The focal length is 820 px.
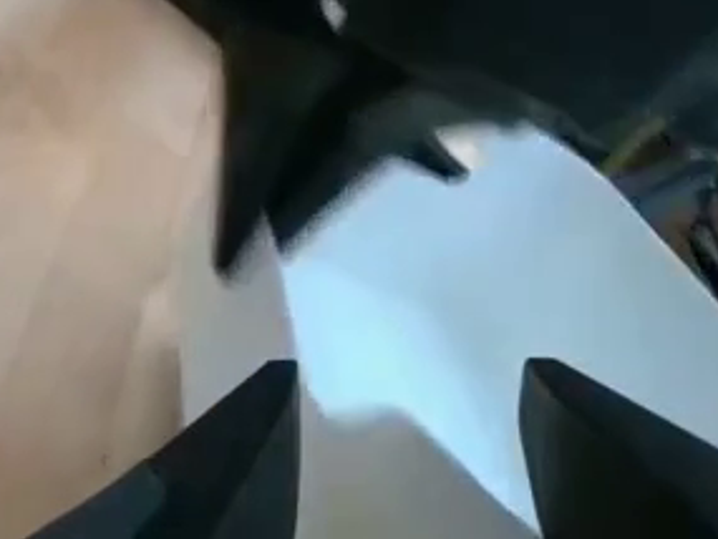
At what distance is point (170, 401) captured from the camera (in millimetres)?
335

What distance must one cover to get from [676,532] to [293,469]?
0.041 meters

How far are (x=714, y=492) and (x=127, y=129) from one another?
1.182 feet

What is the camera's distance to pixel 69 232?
0.333 meters

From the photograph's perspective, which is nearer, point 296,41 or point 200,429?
point 200,429

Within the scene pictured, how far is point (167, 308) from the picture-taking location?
35.6 cm

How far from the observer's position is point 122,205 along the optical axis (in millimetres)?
365

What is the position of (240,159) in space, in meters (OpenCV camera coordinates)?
(-0.026, -0.024, 0.178)

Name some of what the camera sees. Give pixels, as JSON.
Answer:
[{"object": "white basket", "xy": [464, 311]}]

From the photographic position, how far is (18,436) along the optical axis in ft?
0.907

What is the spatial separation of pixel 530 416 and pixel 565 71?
4.9 cm

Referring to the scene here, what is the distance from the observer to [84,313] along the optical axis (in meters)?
0.322

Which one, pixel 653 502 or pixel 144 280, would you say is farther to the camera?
pixel 144 280

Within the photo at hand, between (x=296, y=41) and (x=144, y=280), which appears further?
(x=144, y=280)

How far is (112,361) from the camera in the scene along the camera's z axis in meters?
0.321

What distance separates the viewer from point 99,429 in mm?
303

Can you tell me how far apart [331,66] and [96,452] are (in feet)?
0.641

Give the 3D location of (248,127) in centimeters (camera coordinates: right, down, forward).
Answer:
(-2.4, -3.0, 17.3)
